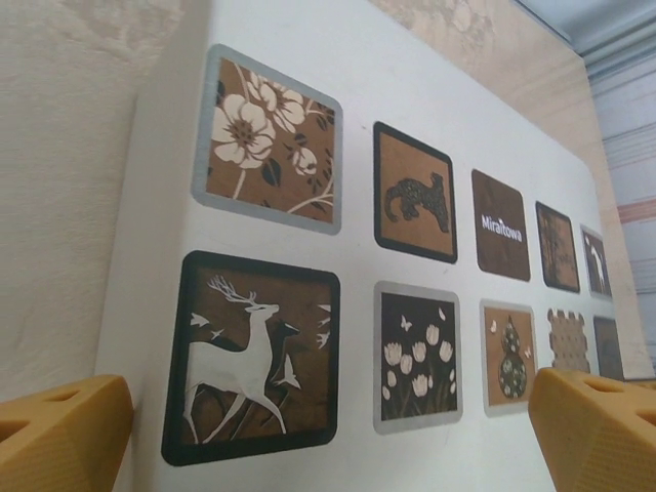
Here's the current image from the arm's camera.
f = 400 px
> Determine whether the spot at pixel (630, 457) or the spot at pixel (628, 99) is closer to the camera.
The nearer one is the spot at pixel (630, 457).
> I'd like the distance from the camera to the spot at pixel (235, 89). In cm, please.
9.6 centimetres, roughly.
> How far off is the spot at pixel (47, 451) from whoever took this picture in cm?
It's 6.8 centimetres away.
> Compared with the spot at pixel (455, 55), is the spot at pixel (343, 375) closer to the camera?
Yes.
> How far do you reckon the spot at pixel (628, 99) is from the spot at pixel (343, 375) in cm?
71.4 centimetres
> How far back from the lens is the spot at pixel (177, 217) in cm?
Somewhere near 8.6 centimetres.
